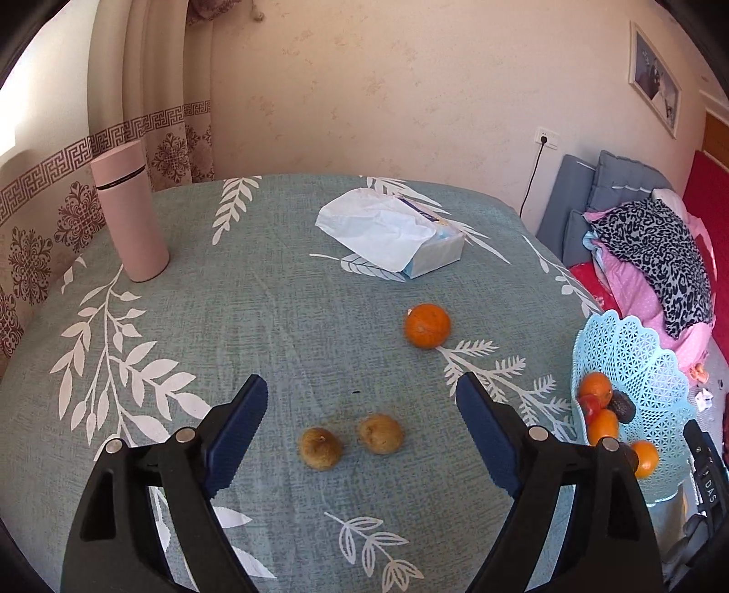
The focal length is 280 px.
Depth estimate for the surface at (349, 280), please. Round it.
About 29cm
Does the surface at (359, 278) lie farther from the camera than the surface at (515, 193)? Write 1 for yes and 0 for no.
0
At what distance from the camera does the surface at (154, 186) appear? Round it.
About 57cm
The surface at (270, 242) — depth? Round it.
About 33cm
Along the optical axis, what's the offset from the surface at (249, 281) to the surface at (500, 225)? Round it.
About 16cm
Distance from the surface at (249, 281) to the surface at (515, 193)? Round it.
About 143cm
